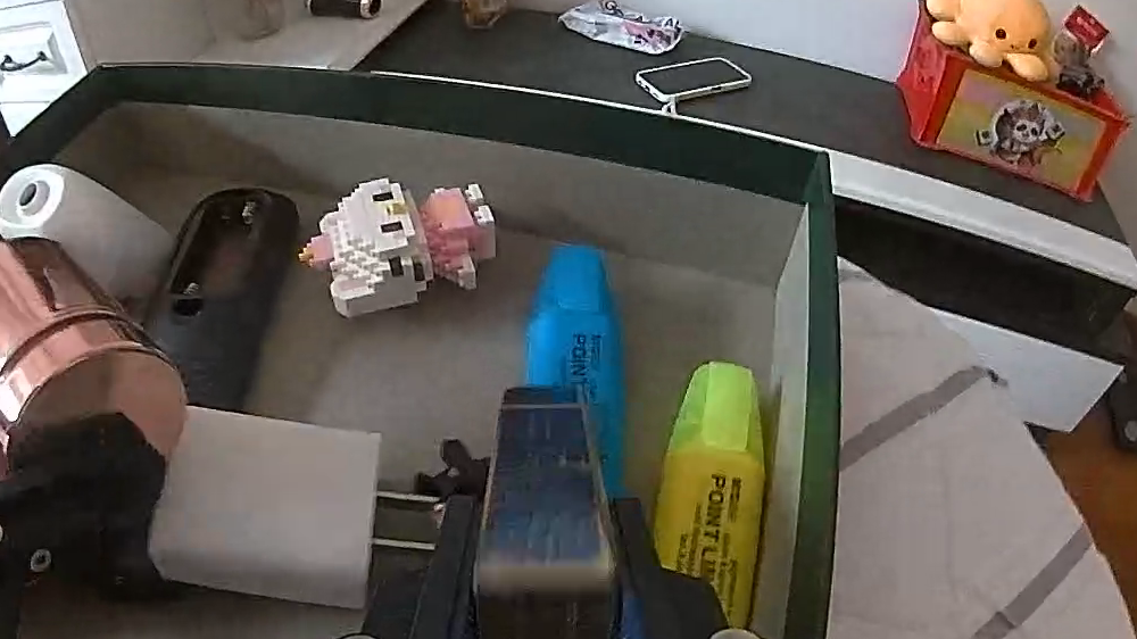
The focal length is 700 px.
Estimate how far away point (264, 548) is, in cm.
13.2
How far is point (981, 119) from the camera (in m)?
0.778
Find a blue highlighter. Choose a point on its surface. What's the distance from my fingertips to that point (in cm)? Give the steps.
Where the fingertips would meet: pixel (545, 538), depth: about 12.9 cm
Blue highlighter: pixel (582, 340), depth: about 18.2 cm
Forward = object depth - fingertip depth = 18.2 - 12.9 = 5.3 cm
Right of the fingertips: about 1.0 cm
Down from the fingertips: about -3.8 cm
Straight-line distance = sqrt(forward^2 + right^2 + down^2) = sqrt(5.3^2 + 1.0^2 + (-3.8)^2) = 6.6 cm
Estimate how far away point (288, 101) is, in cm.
21.6
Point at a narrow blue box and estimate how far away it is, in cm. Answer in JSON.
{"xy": [542, 511], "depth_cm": 10.7}
